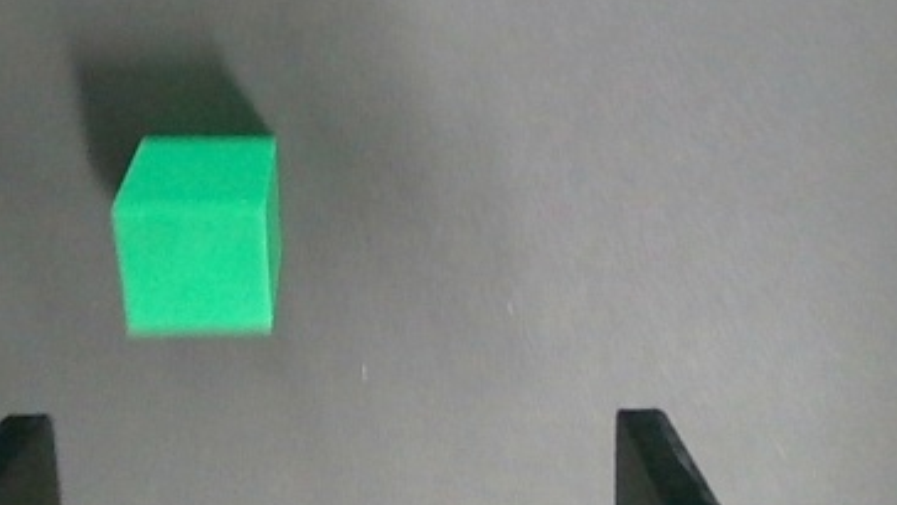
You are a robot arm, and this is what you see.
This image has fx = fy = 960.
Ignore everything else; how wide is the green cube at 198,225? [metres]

0.038

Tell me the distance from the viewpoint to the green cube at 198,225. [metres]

0.220

